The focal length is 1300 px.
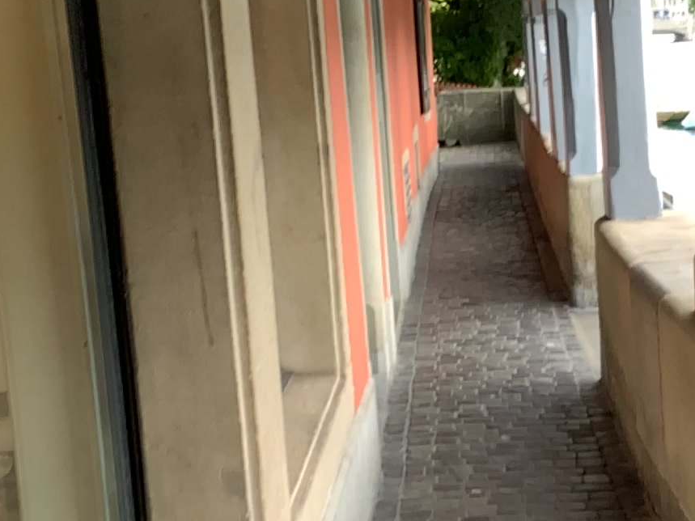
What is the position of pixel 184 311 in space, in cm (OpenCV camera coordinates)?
(-30, 9, 240)

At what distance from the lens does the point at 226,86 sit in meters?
2.34

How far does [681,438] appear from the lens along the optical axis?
3.65 meters

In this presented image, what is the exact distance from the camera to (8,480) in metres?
2.41

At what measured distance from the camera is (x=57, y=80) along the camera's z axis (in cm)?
238

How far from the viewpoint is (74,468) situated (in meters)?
2.50

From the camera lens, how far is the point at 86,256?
2.41 meters

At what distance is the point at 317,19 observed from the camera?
3871 mm

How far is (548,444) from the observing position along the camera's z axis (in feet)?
15.7

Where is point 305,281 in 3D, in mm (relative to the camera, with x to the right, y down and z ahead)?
(-124, 60, 3910)

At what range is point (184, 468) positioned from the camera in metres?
2.45
